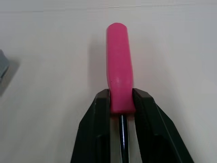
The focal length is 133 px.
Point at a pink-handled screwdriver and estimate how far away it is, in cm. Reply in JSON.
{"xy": [119, 81], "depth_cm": 9.2}
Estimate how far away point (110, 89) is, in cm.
9.3
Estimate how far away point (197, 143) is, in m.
0.09
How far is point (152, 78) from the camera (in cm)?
11.8
